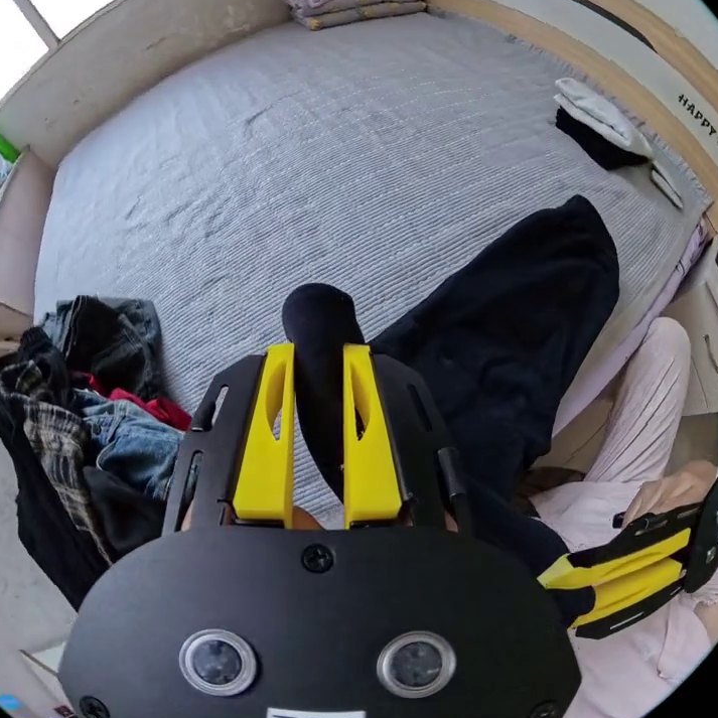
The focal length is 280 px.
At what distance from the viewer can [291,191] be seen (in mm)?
571

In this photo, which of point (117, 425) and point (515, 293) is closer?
point (117, 425)

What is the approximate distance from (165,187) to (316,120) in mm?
499

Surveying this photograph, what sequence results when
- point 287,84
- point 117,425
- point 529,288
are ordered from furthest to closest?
1. point 287,84
2. point 529,288
3. point 117,425

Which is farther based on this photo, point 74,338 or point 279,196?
point 279,196

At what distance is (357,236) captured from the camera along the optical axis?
0.531m

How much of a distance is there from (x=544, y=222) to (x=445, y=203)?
0.209 m

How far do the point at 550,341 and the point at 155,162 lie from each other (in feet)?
4.034

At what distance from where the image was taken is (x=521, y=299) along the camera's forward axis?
44.1cm

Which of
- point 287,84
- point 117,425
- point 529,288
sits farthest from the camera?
point 287,84

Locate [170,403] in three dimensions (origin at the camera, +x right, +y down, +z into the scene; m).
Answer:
(-0.329, 0.084, 0.428)

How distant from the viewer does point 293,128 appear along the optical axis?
62.7 centimetres

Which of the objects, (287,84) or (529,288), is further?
(287,84)

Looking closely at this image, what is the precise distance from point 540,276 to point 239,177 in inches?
28.75

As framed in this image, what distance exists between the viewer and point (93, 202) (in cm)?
65.5

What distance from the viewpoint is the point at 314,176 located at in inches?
22.70

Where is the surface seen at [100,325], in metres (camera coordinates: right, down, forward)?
(-0.520, -0.058, 0.416)

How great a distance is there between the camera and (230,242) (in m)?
0.552

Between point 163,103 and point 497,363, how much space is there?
169.7cm

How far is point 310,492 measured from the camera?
17.15 inches

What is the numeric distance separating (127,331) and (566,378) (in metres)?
0.831

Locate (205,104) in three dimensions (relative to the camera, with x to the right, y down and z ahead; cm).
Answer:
(-57.7, -100.2, 71.7)

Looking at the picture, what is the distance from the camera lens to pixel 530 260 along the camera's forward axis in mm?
454
